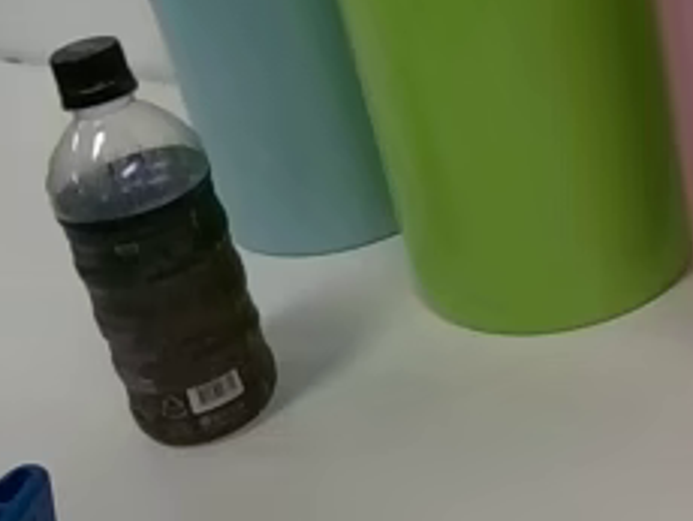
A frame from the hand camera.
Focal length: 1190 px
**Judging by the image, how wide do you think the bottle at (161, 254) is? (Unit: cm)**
6.5 cm

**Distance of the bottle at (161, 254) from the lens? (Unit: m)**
0.495 m

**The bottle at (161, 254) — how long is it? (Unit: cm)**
18.5 cm

